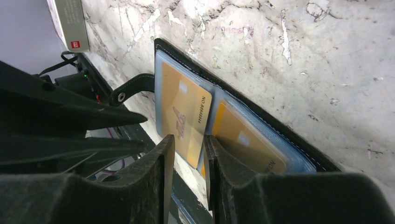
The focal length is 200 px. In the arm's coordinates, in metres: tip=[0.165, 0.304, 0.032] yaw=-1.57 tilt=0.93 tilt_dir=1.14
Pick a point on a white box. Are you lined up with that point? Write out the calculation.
White box: pixel (70, 23)
Going straight down, the gripper lands at: (200, 132)
Error right in the image ≈ -0.287 m
Error up in the image ≈ 0.053 m
Image right, in the arm's axes = (cos(yaw), sin(yaw)) = (cos(-1.57), sin(-1.57)) = (0.001, -1.000)
Image up, in the arm's axes = (-sin(yaw), cos(yaw)) = (1.000, 0.001)
Move = error right · image right + error up · image up = -0.287 · (0.001, -1.000) + 0.053 · (1.000, 0.001) = (0.053, 0.287) m
Goal = tip + move = (0.165, 0.304) + (0.053, 0.287) = (0.218, 0.591) m
Distance to move = √(0.053² + 0.287²) = 0.292 m
Lined up (within 0.02 m)? 0.292 ≥ 0.02, so no
